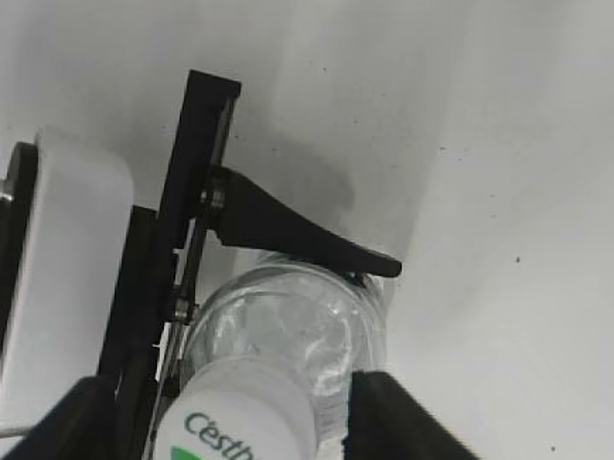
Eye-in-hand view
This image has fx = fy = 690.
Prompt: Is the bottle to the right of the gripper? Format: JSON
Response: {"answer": true}

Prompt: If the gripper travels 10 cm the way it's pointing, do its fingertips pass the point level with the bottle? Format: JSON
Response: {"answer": true}

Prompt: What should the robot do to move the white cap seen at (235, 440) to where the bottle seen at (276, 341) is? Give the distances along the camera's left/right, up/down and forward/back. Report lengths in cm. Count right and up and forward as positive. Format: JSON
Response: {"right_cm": 1.1, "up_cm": 1.3, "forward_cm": 6.6}

